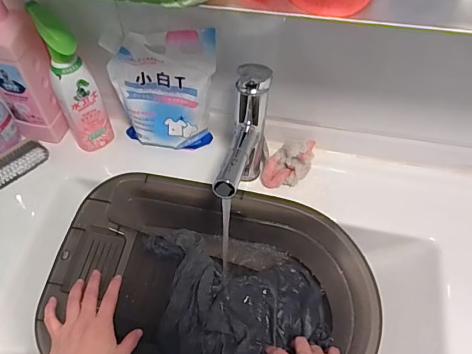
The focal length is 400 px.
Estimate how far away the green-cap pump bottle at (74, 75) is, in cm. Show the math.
Edge pixels: (32, 0), (97, 150)
True span: about 25.4 cm
Span in pixels = sqrt((97 - 32)^2 + (150 - 0)^2) = 163 px
Depth = focal length * true span / span in pixels = 400 * 25.4 / 163 = 62.3 cm
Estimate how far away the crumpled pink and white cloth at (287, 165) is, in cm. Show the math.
Edge pixels: (263, 165), (311, 165)
True span: about 7.7 cm
Span in pixels = 311 - 263 = 48 px
Depth = focal length * true span / span in pixels = 400 * 7.7 / 48 = 64.2 cm
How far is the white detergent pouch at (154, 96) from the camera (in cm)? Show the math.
Edge pixels: (168, 30), (168, 148)
True span: about 18.2 cm
Span in pixels = 148 - 30 = 118 px
Depth = focal length * true span / span in pixels = 400 * 18.2 / 118 = 61.7 cm
